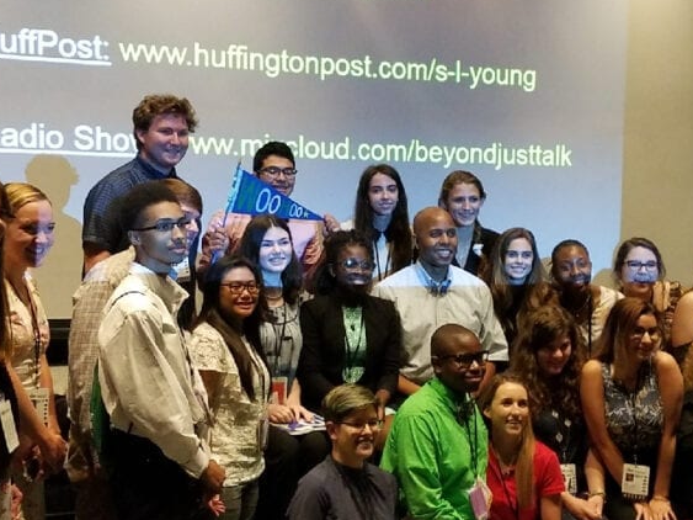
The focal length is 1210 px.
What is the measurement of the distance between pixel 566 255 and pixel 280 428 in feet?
3.92

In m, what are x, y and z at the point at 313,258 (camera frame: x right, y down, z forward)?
(-0.12, -0.01, 4.38)

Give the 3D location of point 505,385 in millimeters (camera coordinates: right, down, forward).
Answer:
(474, 373, 3586)

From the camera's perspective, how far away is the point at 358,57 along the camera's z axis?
5.89 m

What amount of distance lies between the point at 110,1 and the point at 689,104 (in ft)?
10.7

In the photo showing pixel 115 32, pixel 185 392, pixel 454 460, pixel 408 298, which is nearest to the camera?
pixel 185 392

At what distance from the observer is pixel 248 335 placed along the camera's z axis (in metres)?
3.52

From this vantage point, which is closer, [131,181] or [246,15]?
[131,181]

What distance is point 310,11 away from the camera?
578cm

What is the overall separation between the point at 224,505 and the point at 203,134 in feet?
8.37

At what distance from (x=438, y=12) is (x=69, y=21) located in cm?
182

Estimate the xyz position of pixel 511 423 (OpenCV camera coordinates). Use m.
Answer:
(0.49, 0.48, 3.56)

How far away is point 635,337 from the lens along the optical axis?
12.6ft

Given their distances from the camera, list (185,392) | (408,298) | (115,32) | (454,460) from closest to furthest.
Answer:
1. (185,392)
2. (454,460)
3. (408,298)
4. (115,32)

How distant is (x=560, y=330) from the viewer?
12.5ft

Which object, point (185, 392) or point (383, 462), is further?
point (383, 462)

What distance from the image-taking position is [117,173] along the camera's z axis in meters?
3.81

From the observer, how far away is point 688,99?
6715 millimetres

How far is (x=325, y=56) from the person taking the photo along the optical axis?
5810 mm

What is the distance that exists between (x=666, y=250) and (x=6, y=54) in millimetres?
3632

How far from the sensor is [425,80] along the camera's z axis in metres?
6.03

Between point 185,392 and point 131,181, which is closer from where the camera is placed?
point 185,392

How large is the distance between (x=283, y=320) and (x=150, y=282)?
1110 millimetres
